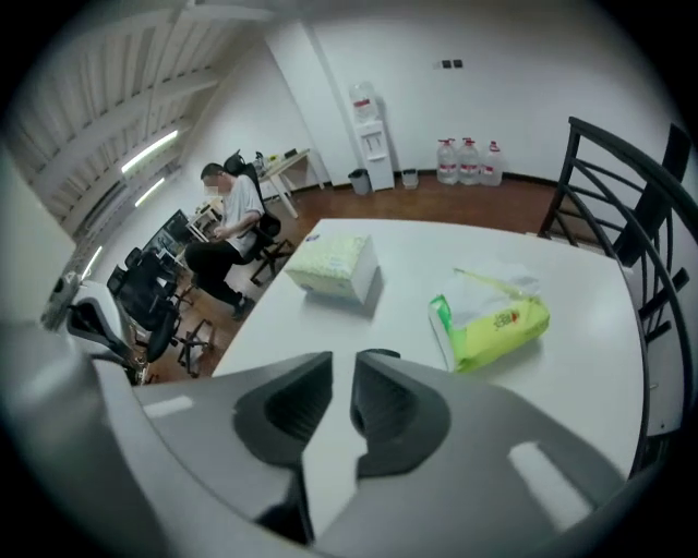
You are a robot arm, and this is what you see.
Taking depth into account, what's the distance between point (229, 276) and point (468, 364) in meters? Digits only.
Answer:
2.75
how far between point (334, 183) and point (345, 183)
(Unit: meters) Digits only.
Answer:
0.21
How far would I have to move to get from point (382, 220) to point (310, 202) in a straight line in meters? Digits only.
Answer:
2.78
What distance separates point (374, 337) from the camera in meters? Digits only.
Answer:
0.24
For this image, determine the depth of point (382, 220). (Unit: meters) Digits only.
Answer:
0.40
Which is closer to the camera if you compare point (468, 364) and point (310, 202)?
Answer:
point (468, 364)
